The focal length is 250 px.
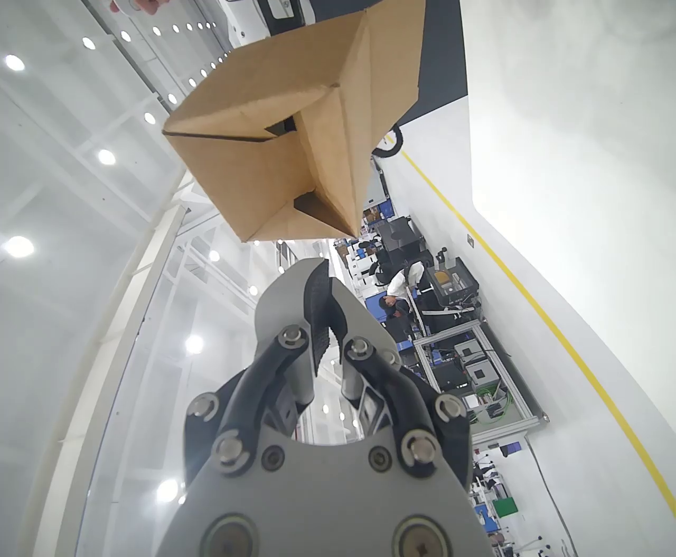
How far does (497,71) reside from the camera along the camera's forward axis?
0.387m

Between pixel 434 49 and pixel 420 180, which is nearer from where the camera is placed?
pixel 434 49

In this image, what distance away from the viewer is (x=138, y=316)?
17.827 feet

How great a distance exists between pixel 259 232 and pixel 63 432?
7.218 metres

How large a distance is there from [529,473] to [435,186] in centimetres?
412.0

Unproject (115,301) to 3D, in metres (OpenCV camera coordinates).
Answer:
(-5.223, 0.482, 5.918)

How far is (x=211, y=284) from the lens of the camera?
27.598 ft

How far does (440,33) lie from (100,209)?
9.040 m

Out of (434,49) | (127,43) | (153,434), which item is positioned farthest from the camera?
(127,43)

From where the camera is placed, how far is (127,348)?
5038 mm

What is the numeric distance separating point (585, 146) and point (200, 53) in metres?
14.338

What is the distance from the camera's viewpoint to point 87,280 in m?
5.983

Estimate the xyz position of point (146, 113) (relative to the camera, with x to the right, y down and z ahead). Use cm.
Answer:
(-634.9, -584.6, 825.3)

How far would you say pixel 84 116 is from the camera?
21.500ft

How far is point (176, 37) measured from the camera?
28.812 feet

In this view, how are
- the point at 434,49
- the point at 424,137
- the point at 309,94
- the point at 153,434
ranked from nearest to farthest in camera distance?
1. the point at 309,94
2. the point at 434,49
3. the point at 424,137
4. the point at 153,434

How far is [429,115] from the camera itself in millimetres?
2275

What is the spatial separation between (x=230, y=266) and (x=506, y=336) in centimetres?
839.3

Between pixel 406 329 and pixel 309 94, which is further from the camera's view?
pixel 406 329

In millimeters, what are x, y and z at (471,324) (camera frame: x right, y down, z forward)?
(1722, 512, 3044)

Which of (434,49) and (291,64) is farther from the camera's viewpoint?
(434,49)

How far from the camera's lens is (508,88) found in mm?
383

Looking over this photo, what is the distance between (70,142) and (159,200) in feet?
8.507
